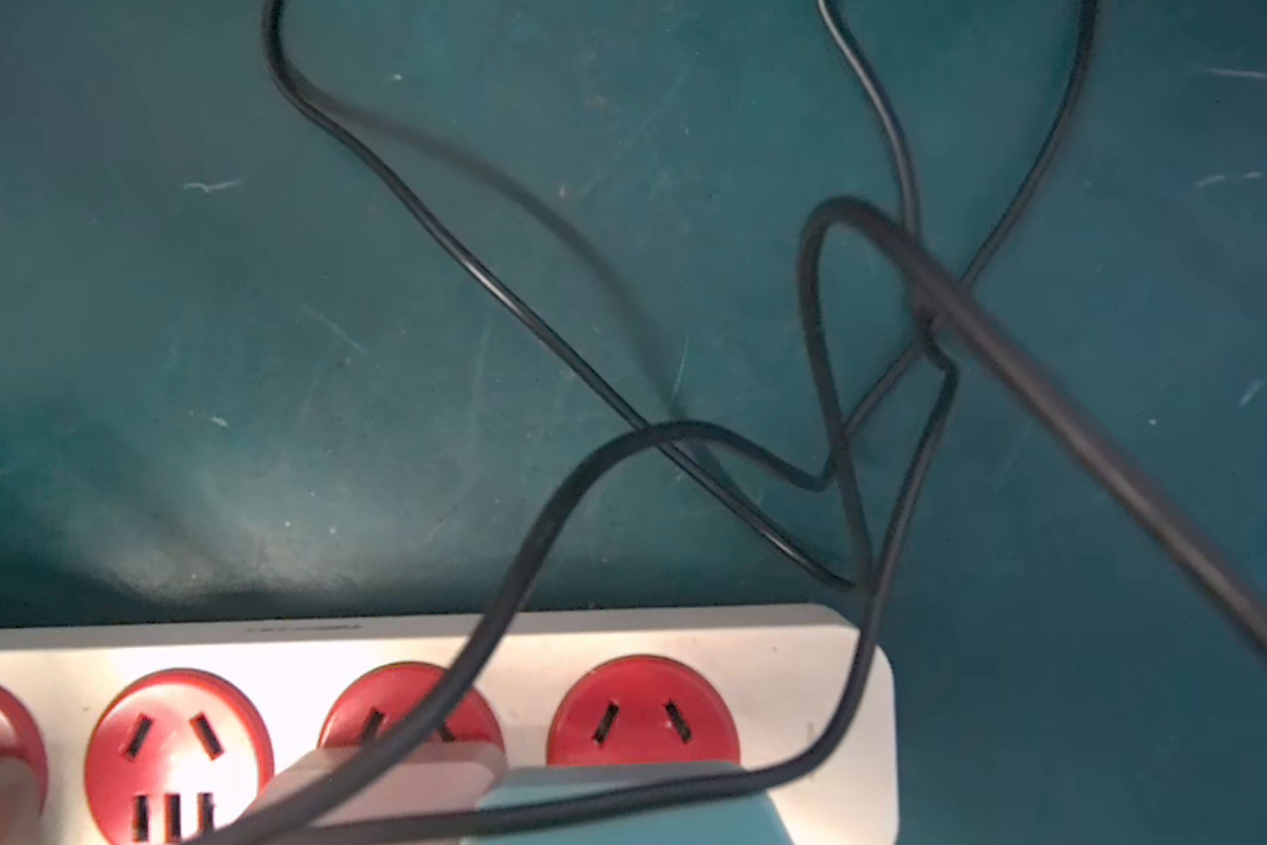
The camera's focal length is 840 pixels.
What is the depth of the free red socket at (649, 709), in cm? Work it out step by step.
Physical size ≈ 3.3 cm
Opposite edges: (555, 712), (727, 708)
Size in pixels = √((727 - 555)² + (712 - 708)²) = 172 px
Depth = focal length × physical size / size in pixels = 840 × 3.3 / 172 = 16.1 cm
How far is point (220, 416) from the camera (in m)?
0.197
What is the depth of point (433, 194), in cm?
19.6
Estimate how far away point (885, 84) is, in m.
0.192
